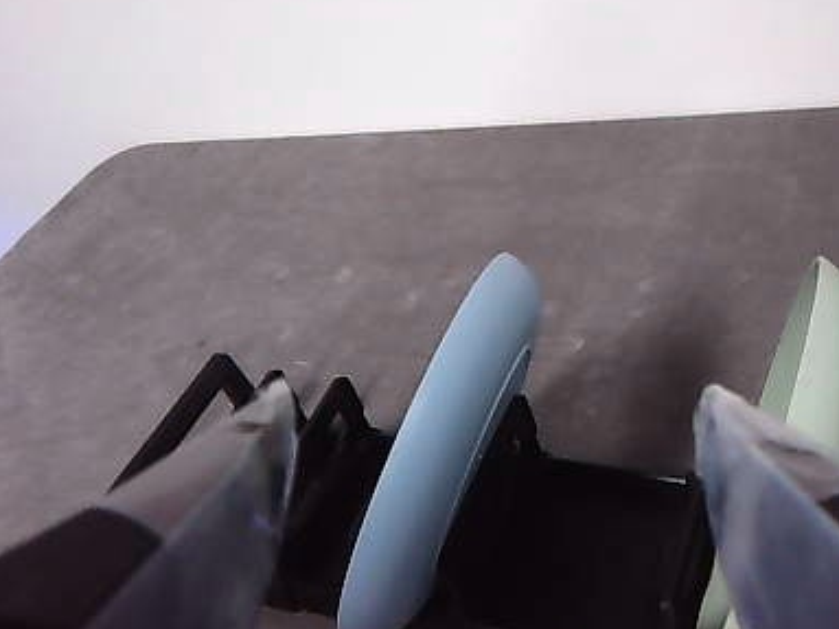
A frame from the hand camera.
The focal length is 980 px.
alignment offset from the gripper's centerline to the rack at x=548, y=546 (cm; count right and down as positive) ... +2.8, +28.3
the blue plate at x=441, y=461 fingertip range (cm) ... 27.8
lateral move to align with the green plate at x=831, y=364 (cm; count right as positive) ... +11.7
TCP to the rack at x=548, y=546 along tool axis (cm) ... 32.2
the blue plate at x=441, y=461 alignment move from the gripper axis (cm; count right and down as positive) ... -2.3, +16.2
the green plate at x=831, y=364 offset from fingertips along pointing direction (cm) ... 19.0
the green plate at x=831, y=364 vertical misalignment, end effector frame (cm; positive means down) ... +9.8
